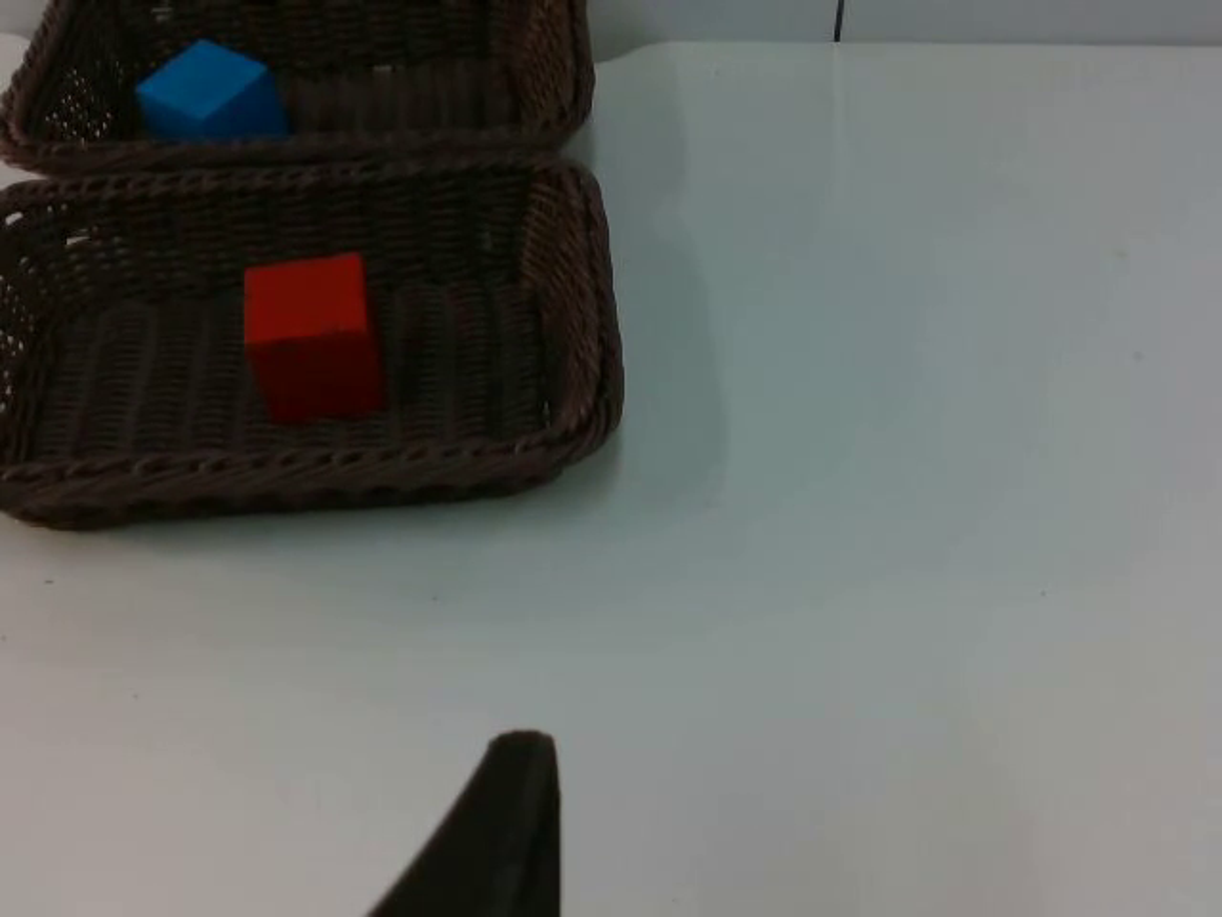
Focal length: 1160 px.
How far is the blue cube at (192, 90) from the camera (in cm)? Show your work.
Physical span ~ 6.6 cm
Edges: (138, 93), (275, 87)
Apparent span = sqrt((275 - 138)**2 + (93 - 87)**2) = 137 px
Depth = focal length * physical span / apparent span = 1160 * 6.6 / 137 = 55.9 cm
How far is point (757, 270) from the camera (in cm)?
58.4
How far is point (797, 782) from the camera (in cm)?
40.8
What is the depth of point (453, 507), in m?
0.493
